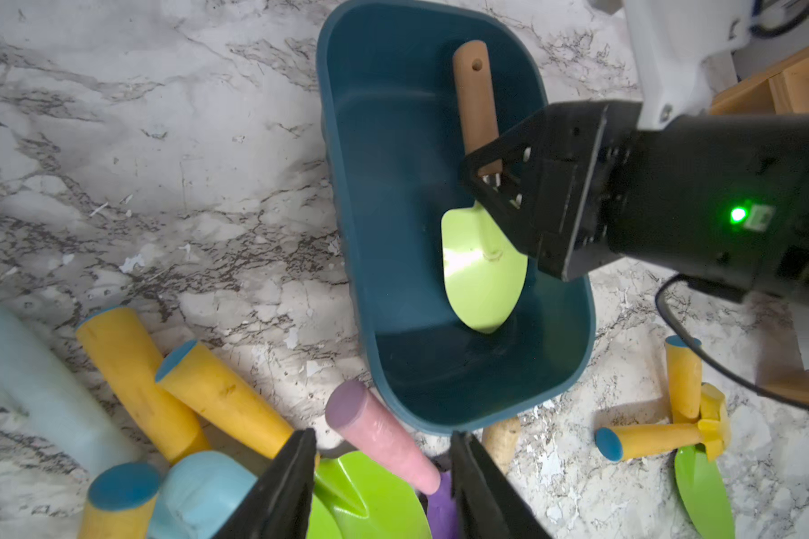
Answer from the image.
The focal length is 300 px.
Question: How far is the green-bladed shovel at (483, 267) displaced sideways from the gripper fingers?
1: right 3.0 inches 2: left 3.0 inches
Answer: 1

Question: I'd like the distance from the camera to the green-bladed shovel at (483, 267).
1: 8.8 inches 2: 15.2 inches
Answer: 1

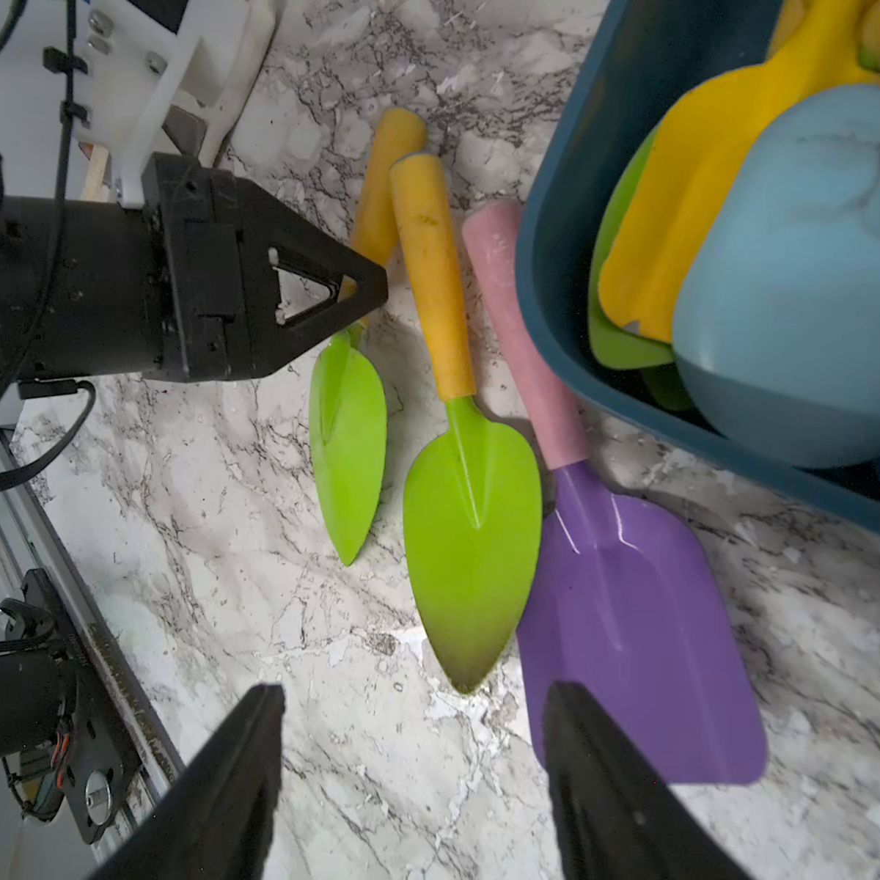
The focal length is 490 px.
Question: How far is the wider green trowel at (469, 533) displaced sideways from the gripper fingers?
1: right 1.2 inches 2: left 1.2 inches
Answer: 1

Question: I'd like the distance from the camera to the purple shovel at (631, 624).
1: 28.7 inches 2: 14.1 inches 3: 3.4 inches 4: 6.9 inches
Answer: 4

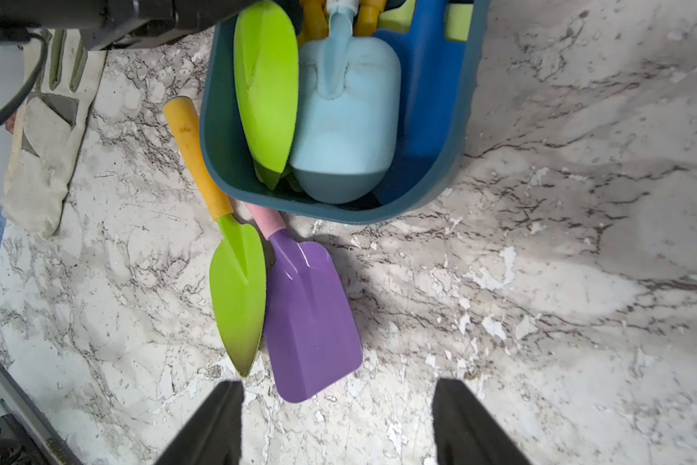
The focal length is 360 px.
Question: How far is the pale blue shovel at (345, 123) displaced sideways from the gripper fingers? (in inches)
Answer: Right 0.3 inches

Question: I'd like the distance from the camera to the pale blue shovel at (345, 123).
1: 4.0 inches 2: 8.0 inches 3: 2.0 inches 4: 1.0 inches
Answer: 2

